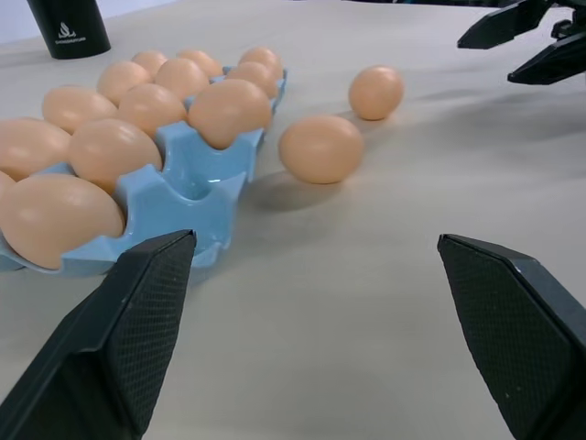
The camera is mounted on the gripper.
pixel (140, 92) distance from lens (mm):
216
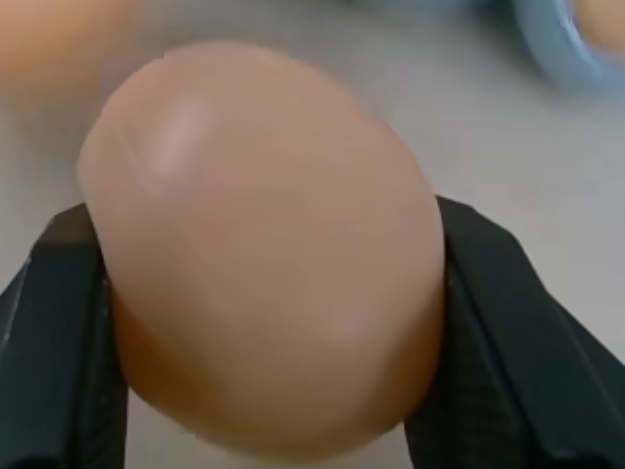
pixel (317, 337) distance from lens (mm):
68
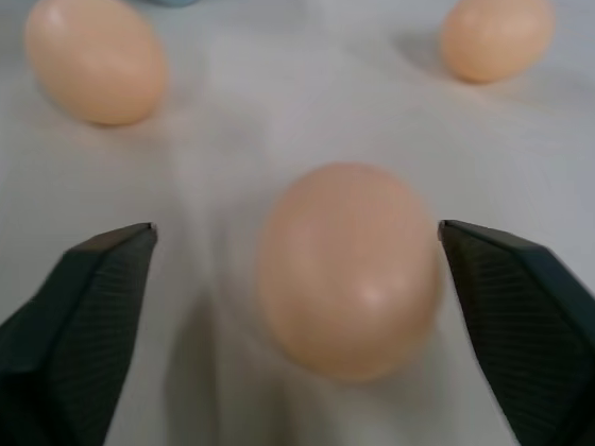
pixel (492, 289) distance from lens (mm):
80
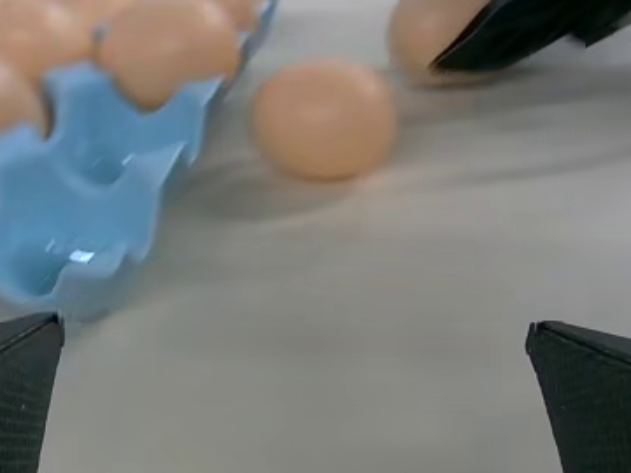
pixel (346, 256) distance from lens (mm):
210
